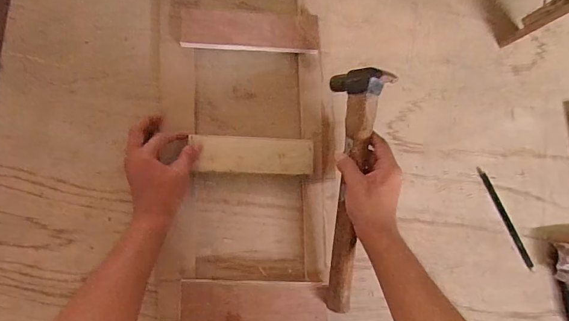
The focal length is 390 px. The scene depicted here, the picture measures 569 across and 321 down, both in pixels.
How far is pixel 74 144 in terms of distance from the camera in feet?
1.65

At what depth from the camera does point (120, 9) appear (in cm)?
54.0

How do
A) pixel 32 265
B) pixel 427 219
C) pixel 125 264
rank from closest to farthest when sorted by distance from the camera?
1. pixel 125 264
2. pixel 32 265
3. pixel 427 219

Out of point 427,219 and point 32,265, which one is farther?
point 427,219

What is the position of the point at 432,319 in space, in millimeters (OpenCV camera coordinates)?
(142, 155, 389)

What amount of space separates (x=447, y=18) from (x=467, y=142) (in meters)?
0.20

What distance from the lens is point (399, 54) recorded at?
622 millimetres

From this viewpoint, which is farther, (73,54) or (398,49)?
(398,49)

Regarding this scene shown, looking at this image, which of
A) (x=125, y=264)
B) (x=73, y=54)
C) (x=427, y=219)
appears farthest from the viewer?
(x=427, y=219)

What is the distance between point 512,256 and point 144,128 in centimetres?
55.9

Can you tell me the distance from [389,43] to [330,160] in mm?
212

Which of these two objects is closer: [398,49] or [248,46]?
[248,46]

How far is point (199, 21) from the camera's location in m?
0.54

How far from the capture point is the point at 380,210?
0.45 meters

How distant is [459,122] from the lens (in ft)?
2.05

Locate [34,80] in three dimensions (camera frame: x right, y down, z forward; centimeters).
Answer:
(-34.1, -10.9, 49.5)

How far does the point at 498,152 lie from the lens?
0.63 m

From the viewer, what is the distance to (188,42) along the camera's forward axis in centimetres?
54.1

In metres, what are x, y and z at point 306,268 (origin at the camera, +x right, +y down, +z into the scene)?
(0.028, 0.150, 0.540)

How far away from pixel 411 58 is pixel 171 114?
37.5 cm

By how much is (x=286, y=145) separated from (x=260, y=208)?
0.10m

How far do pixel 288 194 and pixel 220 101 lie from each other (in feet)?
0.54

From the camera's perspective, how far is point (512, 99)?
0.65 meters
